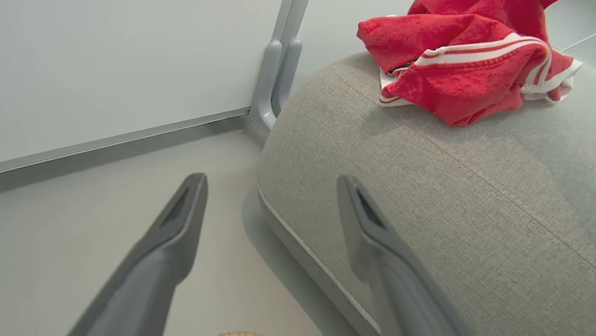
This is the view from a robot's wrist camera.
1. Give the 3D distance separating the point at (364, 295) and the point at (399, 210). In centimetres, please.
12.6 centimetres
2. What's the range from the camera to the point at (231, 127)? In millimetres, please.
830 millimetres
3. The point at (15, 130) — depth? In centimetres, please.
43.8 centimetres
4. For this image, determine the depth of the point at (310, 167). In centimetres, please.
42.6 centimetres
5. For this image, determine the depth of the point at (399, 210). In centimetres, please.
35.5 centimetres
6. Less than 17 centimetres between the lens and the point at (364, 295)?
no
